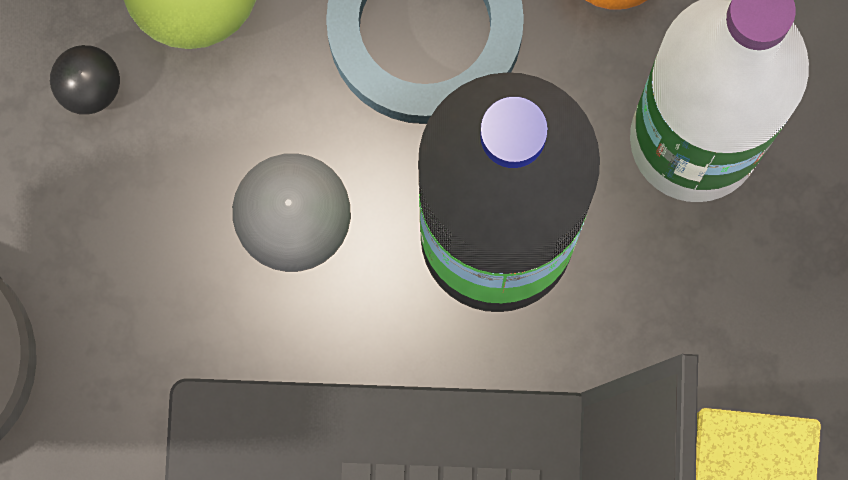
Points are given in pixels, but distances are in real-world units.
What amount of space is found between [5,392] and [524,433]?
29.1 cm

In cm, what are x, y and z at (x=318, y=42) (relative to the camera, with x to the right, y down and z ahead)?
(-6.1, -11.5, 146.9)

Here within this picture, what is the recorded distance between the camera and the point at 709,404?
1.436 meters

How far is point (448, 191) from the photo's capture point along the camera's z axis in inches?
47.28

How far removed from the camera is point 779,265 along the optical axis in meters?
1.448

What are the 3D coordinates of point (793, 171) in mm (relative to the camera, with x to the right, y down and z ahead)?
(213, -39, 1456)

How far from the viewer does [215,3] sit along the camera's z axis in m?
1.407

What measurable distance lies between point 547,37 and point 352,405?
24.3cm

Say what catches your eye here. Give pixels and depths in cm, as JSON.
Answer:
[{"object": "bottle", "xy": [718, 96], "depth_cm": 124.3}]

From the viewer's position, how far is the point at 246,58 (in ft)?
4.815

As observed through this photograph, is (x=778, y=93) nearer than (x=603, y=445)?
Yes

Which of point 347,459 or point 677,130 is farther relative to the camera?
point 347,459

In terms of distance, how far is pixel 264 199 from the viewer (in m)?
1.390

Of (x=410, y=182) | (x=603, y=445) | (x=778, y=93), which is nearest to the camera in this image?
(x=778, y=93)

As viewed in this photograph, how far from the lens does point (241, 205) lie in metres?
1.400

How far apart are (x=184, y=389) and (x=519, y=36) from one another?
27.7 cm

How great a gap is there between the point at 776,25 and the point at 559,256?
199mm

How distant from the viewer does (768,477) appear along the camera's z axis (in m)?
1.391
